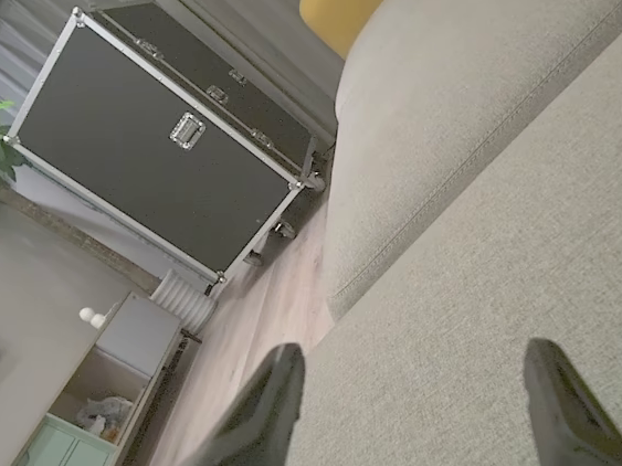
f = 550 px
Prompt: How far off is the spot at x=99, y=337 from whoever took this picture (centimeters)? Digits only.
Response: 286.1

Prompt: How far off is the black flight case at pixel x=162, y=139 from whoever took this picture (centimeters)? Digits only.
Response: 277.4

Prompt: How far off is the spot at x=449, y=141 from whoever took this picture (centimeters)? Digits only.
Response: 61.8

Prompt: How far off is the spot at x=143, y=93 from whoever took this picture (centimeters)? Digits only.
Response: 269.4

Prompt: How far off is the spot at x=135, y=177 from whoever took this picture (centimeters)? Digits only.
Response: 285.5

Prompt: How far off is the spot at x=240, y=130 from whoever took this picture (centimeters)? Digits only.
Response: 276.6

